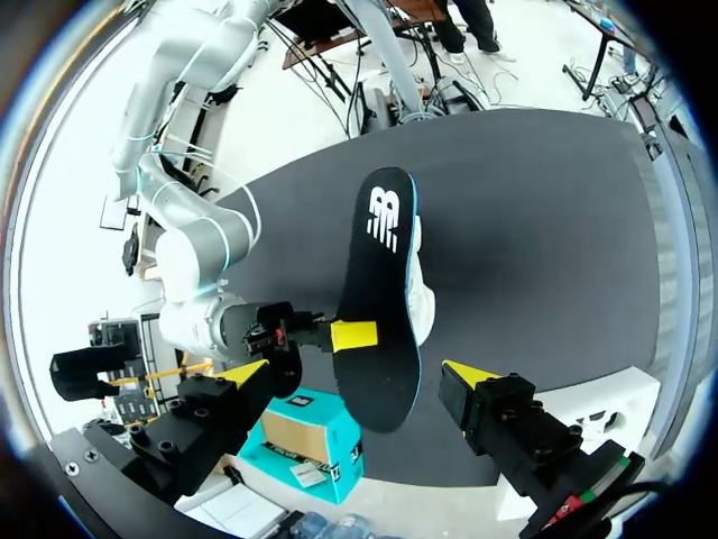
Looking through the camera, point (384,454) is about 50 cm away.
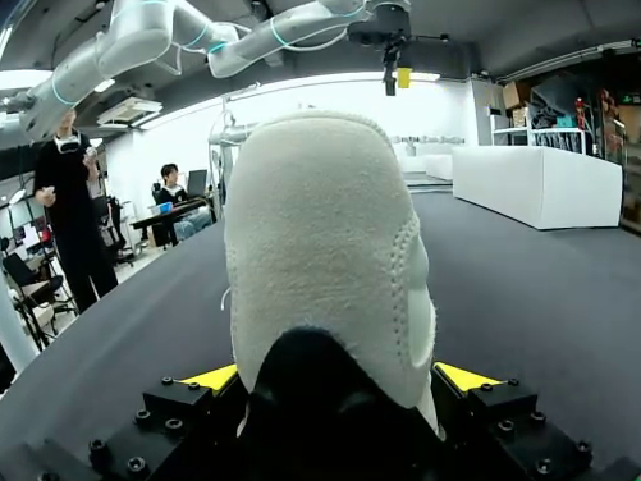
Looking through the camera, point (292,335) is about 7 cm away.
